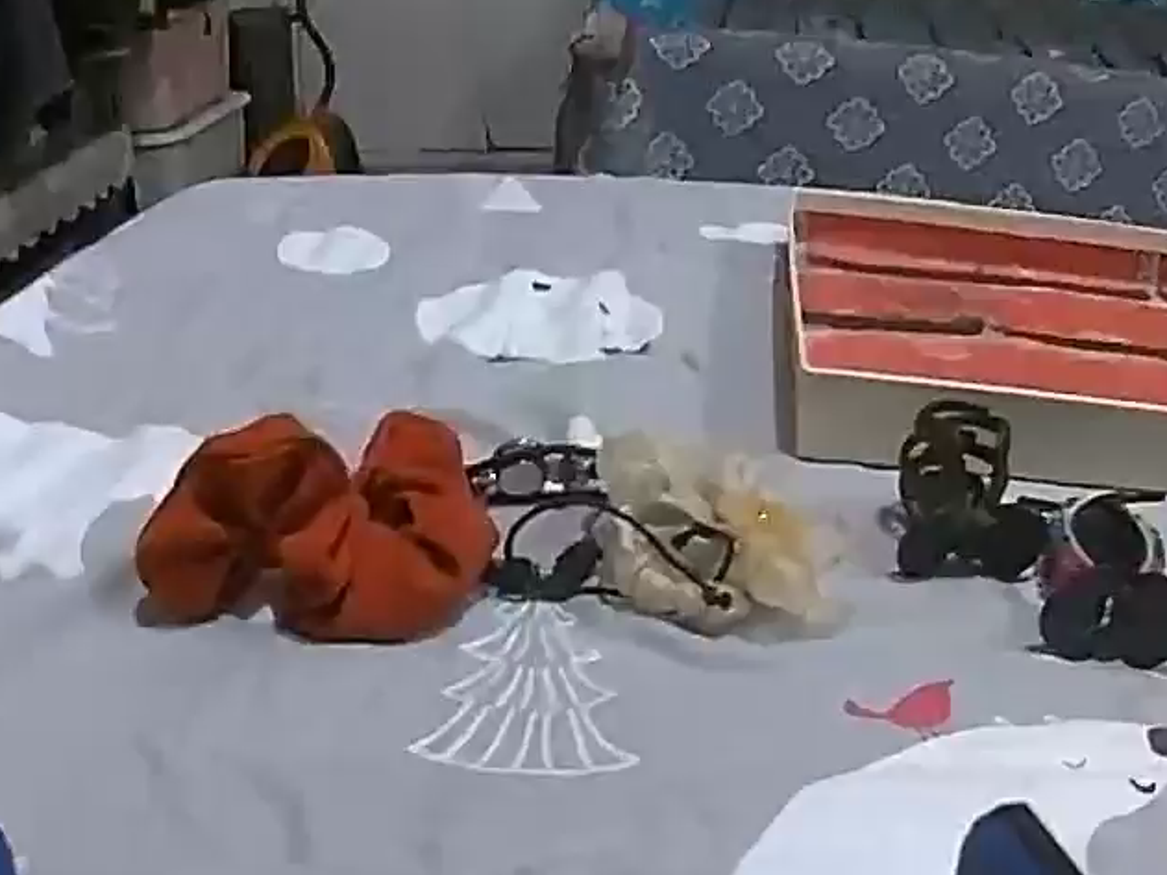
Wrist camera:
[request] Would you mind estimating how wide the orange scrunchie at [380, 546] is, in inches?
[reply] 2.2 inches
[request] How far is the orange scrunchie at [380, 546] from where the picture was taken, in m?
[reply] 0.309 metres
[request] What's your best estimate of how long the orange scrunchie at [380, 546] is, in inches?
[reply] 3.8 inches
